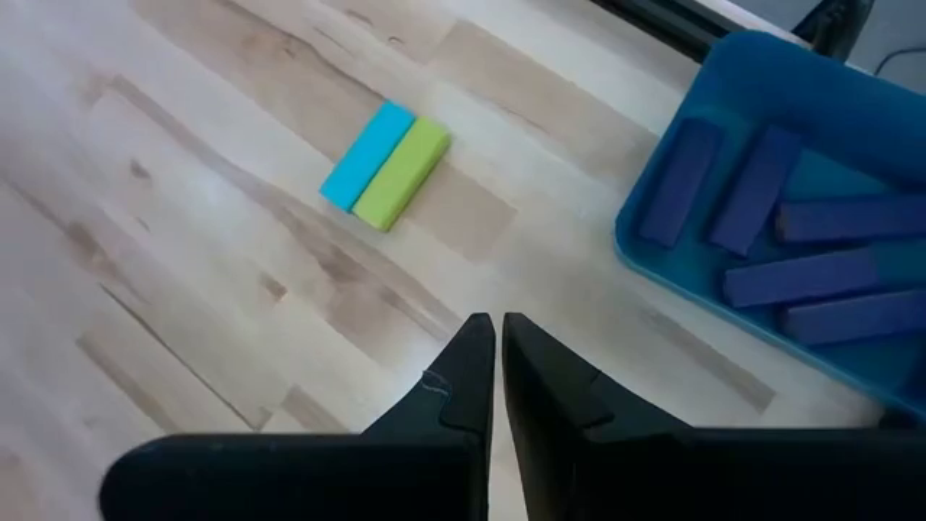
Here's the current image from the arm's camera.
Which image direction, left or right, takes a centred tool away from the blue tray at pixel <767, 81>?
left
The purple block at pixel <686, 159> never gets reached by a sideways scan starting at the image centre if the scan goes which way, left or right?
left
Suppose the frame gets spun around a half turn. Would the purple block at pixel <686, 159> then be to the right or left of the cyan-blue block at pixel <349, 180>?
left
